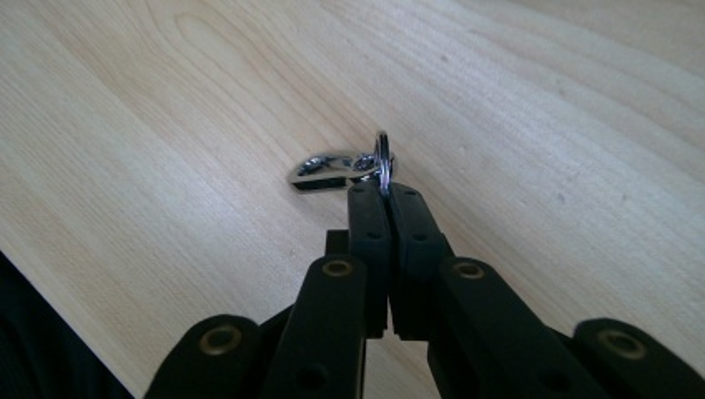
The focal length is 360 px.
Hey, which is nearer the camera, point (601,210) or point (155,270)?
point (601,210)
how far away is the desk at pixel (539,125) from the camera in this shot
approximately 14 centimeters
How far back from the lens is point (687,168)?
approximately 13 centimeters
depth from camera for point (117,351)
approximately 16 centimeters
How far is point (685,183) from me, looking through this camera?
approximately 13 centimeters
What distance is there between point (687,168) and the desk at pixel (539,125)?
approximately 5 centimeters
